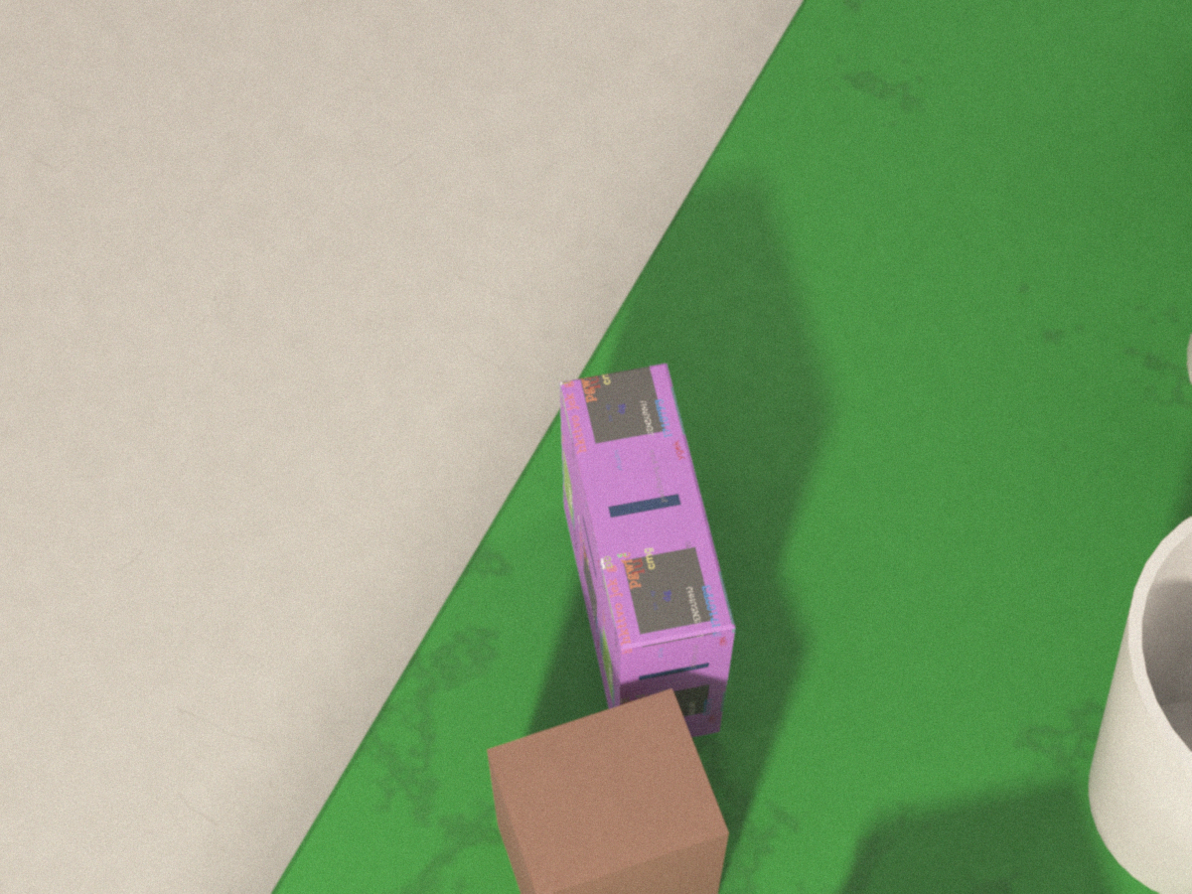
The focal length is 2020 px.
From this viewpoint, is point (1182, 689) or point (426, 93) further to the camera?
point (426, 93)

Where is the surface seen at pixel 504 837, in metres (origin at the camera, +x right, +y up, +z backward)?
(-0.024, -0.104, -0.538)

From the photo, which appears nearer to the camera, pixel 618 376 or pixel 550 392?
pixel 618 376

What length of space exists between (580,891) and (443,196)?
1.093 metres

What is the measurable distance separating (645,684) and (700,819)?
0.043m

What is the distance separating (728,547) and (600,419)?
0.083m

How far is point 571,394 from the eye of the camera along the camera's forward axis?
0.527 meters

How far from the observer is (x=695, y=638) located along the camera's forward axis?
0.497 metres

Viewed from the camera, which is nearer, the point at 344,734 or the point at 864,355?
the point at 864,355

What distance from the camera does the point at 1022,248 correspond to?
637mm

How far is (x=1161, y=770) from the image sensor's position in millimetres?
466

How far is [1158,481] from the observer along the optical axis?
0.598 m

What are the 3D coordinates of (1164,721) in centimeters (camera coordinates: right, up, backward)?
(12.7, -6.2, -45.4)

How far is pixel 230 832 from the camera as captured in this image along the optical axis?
4.255 ft

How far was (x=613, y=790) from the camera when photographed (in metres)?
0.492

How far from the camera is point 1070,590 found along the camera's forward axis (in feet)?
1.907

